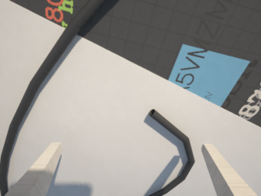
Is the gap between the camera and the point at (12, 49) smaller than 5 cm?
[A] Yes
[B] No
B
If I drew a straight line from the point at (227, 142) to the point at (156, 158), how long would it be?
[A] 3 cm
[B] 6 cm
B
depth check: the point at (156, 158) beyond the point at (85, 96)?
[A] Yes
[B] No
A
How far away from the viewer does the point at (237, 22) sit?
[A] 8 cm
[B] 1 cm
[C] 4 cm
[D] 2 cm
A
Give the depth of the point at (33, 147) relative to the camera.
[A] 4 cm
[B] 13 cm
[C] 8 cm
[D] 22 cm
B
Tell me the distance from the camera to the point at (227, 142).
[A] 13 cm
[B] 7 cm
A
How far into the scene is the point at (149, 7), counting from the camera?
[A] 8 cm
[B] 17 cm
A
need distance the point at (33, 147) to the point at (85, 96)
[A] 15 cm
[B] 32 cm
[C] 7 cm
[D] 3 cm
C
